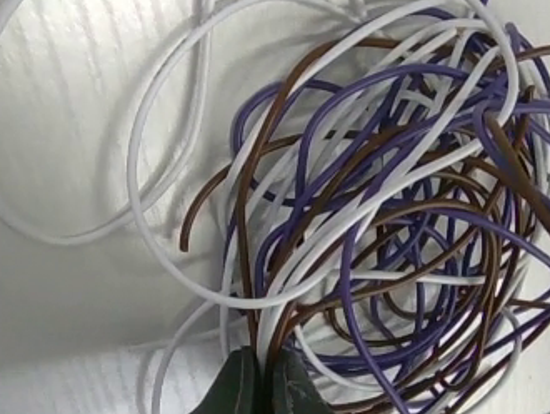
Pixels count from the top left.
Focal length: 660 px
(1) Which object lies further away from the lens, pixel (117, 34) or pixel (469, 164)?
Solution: pixel (469, 164)
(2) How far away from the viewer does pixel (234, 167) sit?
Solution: about 141mm
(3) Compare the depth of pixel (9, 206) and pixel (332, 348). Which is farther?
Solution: pixel (332, 348)
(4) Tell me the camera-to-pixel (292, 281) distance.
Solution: about 140mm
